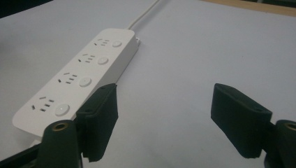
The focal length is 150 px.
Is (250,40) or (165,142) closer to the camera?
(165,142)

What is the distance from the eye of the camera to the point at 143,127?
0.174 metres

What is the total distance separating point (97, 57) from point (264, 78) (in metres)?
0.235

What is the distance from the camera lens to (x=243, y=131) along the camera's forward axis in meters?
0.072

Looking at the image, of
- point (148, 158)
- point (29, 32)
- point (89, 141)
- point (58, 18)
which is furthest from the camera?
point (58, 18)

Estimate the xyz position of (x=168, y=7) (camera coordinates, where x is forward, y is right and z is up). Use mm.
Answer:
(394, 54, 199)

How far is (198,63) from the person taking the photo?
0.781 feet

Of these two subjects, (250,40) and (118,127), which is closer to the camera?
(118,127)

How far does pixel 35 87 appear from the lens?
23.6 centimetres

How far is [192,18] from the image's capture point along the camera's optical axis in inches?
13.43

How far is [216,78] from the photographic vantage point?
0.703ft

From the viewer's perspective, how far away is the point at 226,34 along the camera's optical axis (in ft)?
0.938

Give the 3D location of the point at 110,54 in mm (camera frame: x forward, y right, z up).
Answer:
(224, -55, 44)

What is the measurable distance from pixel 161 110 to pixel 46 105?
0.132 m

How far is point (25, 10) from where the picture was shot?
487 mm

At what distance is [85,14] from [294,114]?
1.566 feet

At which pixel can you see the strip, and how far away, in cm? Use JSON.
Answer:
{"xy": [78, 79], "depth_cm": 19.4}

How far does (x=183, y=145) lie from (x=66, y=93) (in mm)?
145
